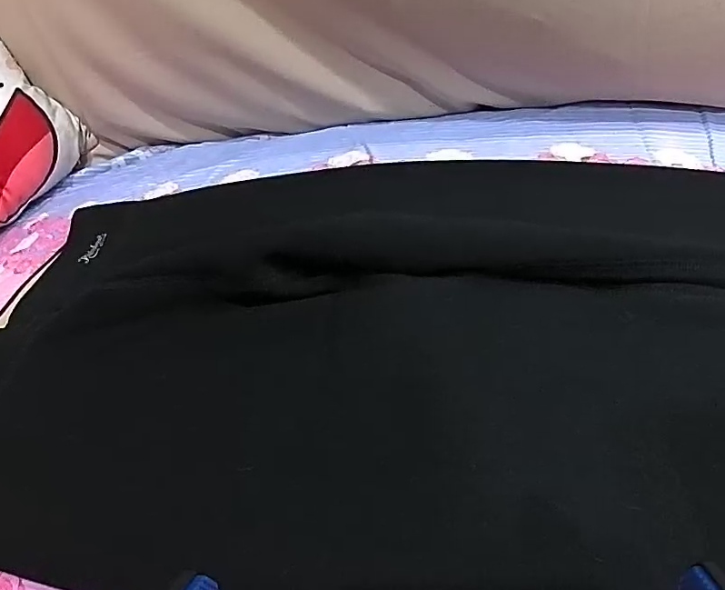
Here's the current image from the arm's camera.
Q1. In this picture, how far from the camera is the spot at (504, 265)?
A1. ~0.270 m

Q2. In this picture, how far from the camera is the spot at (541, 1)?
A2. ~0.370 m

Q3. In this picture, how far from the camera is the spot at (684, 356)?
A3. ~0.210 m

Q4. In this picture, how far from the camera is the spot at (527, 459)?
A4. ~0.186 m

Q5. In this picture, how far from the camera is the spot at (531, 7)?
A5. ~0.378 m

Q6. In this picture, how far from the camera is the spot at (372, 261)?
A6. ~0.286 m

